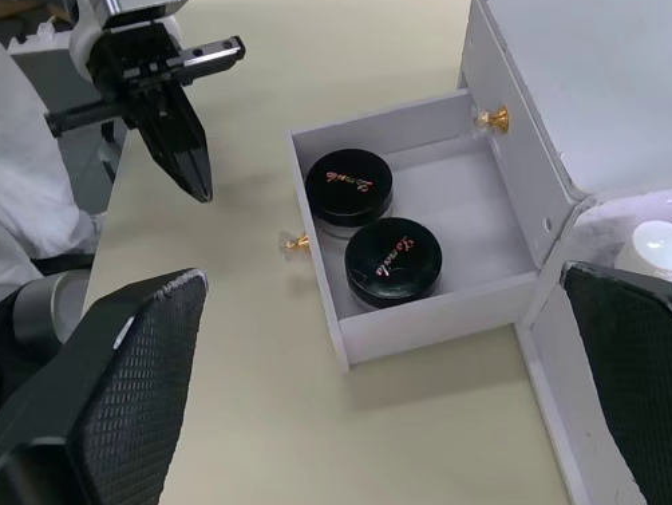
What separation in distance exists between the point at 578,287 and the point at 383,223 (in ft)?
0.624

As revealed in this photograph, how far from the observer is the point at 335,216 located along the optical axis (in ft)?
0.974

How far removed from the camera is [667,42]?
252 millimetres

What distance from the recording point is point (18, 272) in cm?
85.8

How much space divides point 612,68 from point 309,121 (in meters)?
0.212

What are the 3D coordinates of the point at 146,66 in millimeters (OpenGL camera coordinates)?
(-102, 100, -279)

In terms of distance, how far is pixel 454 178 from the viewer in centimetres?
33.7

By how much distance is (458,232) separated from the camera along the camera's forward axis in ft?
1.042

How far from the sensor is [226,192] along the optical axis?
361mm

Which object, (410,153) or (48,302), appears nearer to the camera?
(410,153)

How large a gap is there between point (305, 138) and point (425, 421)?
0.175m

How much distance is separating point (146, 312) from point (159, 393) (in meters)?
0.013

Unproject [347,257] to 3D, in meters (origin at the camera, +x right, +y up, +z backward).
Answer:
(0.006, -0.003, -0.279)

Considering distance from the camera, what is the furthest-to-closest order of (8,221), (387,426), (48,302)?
(8,221) > (48,302) > (387,426)

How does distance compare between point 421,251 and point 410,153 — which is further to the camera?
point 410,153

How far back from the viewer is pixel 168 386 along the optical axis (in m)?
0.080

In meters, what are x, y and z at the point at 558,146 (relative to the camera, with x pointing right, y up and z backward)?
(0.094, 0.044, -0.219)

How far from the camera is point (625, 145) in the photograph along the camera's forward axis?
0.709 ft

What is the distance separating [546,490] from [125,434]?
0.247 meters

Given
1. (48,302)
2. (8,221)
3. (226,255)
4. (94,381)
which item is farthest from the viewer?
(8,221)

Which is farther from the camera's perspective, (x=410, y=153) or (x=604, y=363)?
(x=410, y=153)

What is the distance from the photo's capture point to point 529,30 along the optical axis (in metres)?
0.261

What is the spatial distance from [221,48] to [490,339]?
0.740ft
